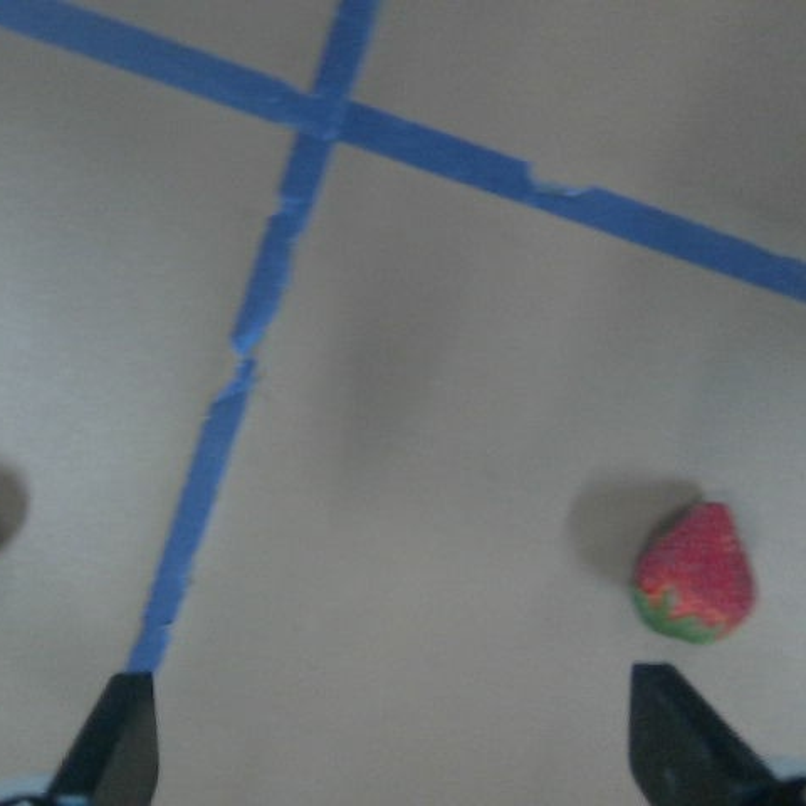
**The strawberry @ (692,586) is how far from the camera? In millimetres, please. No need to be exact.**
207 mm

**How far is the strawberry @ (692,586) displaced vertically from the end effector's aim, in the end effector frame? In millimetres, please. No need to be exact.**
Up 5 mm

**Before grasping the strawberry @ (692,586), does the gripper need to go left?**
No

